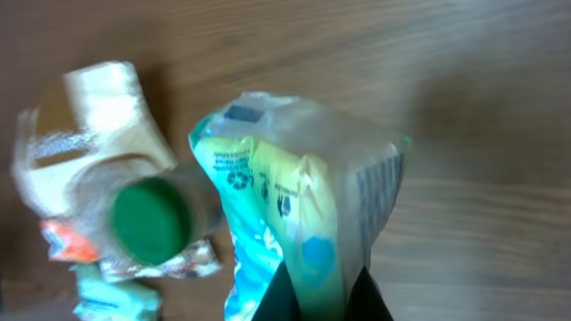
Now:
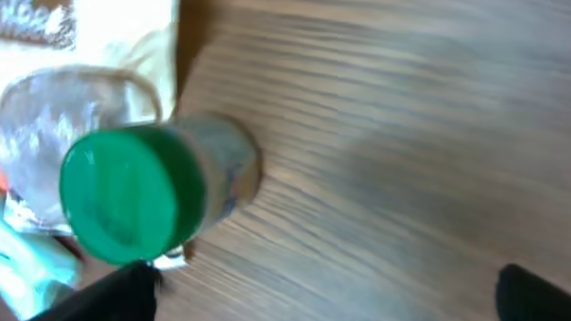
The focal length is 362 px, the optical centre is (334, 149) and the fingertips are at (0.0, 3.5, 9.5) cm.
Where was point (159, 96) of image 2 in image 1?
[157, 159]
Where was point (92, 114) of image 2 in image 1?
[121, 186]
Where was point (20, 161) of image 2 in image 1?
[95, 233]
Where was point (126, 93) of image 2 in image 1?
[134, 166]
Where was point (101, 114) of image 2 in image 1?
[126, 184]
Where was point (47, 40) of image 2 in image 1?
[83, 152]
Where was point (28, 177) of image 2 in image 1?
[102, 239]
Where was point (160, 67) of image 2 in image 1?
[148, 142]
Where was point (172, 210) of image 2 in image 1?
[167, 220]
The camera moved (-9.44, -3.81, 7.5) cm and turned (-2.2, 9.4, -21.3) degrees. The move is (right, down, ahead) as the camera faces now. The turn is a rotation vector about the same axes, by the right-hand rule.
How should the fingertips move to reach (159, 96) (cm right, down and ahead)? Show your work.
Same point in image 1: (157, 159)
Lens distortion: small
Without the rotation = (157, 159) rotated by (2.2, -9.4, 21.3) degrees = (89, 62)
Shift in x = 89 − 159 = -70 px
Pixels from centre = 89 − 334 = -245 px
Depth = (focal length × move right − pixels from centre × move ahead) / shift = (362 × (-9.44) − (-245) × 7.5) / (-70) = (-3417.28 − (-1837.5)) / (-70) = -1579.78 / (-70) = 22.6 cm
Right of the camera = (x − centre x) × depth / focal length = (159 − 334) × 22.6 / 362 = -10.9 cm
Down from the camera = (y − centre y) × depth / focal length = (96 − 149) × 22.6 / 362 = -3.3 cm
Offset = (right, down, depth) − fingertips = (-10.9, -3.3, 22.6) − (0.0, 3.5, 9.5) = (-10.9, -6.8, 13.1) cm
Between the fingers? no
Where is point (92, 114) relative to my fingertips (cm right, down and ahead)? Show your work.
Same point in image 1: (121, 186)
Lens distortion: small
Without the rotation = (121, 186) rotated by (2.2, -9.4, 21.3) degrees = (37, 74)
Shift in x = 37 − 92 = -55 px
Pixels from centre = 37 − 334 = -297 px
Depth = (focal length × move right − pixels from centre × move ahead) / shift = (362 × (-9.44) − (-297) × 7.5) / (-55) = (-3417.28 − (-2227.5)) / (-55) = -1189.78 / (-55) = 21.6 cm
Right of the camera ≈ -14.6 cm
Down from the camera ≈ -2.1 cm
Offset = (right, down, depth) − fingertips = (-14.6, -2.1, 21.6) − (0.0, 3.5, 9.5) = (-14.6, -5.6, 12.1) cm
Between the fingers? no
